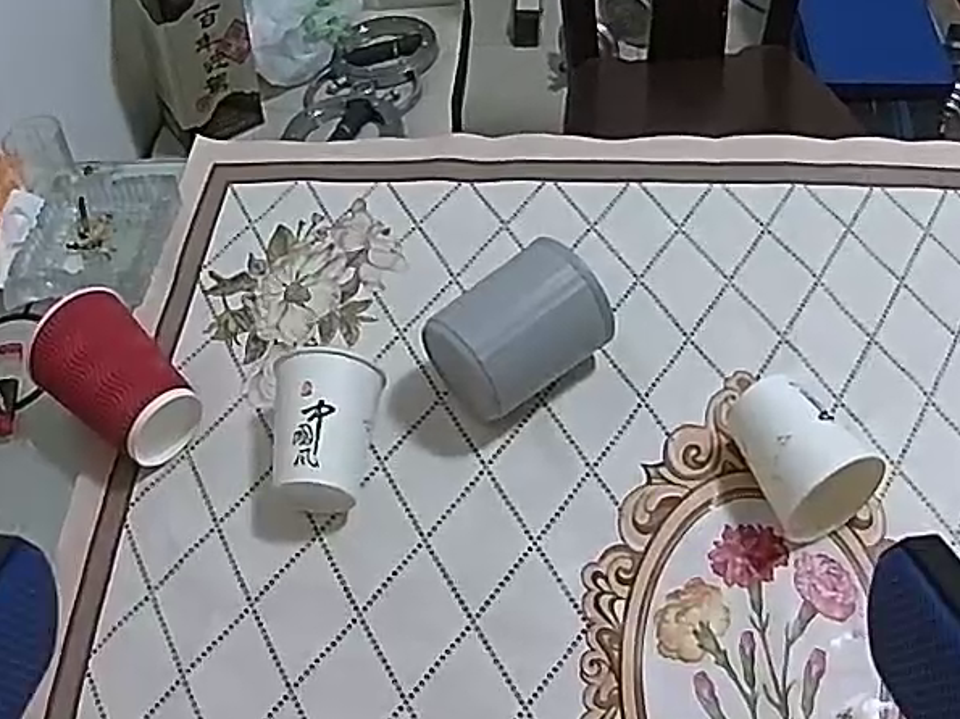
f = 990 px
Q1. Loading items starting from the right side of the image, is the red paper cup @ [94, 355] loaded before or after the grey cup @ [525, 326]?
A1. after

Q2. To narrow the gap between the red paper cup @ [94, 355] and the grey cup @ [525, 326] by nudging only the grey cup @ [525, 326], which side of the grey cup @ [525, 326] do you touch, right or left, in the camera's view?
A2. right

